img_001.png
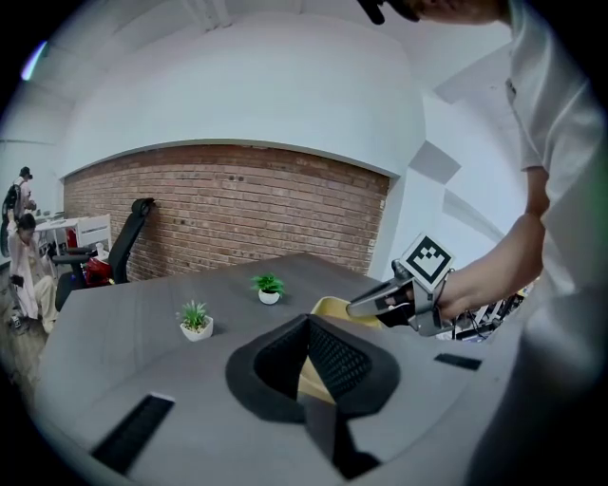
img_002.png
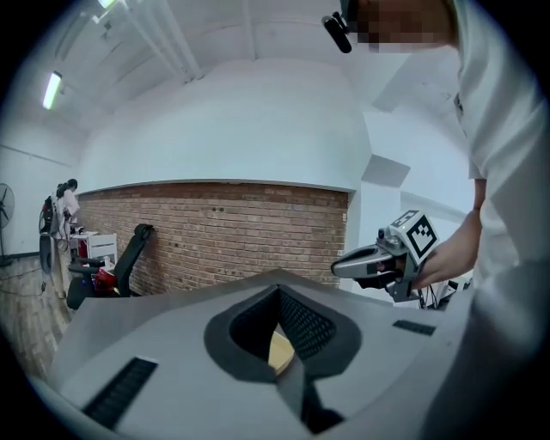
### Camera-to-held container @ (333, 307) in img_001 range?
253 millimetres.

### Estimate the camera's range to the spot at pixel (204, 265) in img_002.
Roughly 1039 millimetres from the viewpoint.

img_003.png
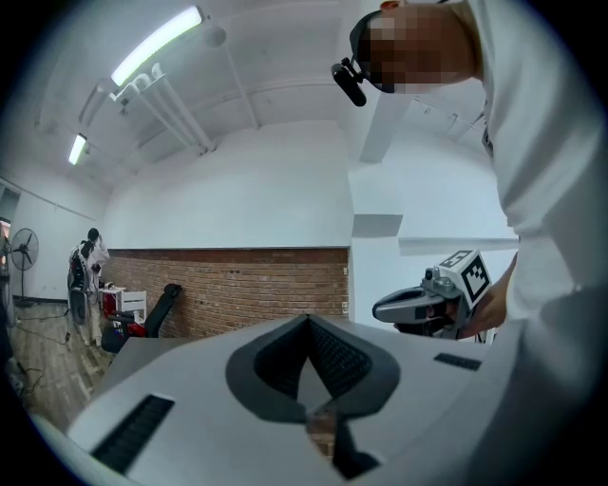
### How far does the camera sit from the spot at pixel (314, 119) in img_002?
Maybe 911 millimetres.

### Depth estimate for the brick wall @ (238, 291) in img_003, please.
Roughly 1306 millimetres.

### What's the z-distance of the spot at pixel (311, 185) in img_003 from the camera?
Around 1332 millimetres.

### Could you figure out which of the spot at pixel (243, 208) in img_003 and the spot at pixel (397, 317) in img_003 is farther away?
The spot at pixel (243, 208) in img_003 sits farther back.

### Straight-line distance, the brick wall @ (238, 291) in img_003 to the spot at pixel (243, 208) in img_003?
Best guess: 827 millimetres.

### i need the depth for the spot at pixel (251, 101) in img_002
That's 925 millimetres.

